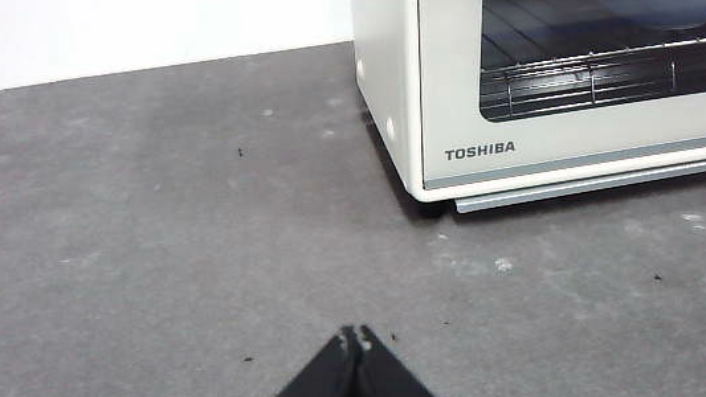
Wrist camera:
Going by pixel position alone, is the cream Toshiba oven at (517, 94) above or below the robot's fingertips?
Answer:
In the image, the cream Toshiba oven at (517, 94) is above the robot's fingertips.
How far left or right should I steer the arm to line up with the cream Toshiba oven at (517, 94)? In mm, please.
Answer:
My estimate is 89 mm right.
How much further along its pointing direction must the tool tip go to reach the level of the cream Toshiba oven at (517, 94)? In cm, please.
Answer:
23.2 cm along the approach axis.
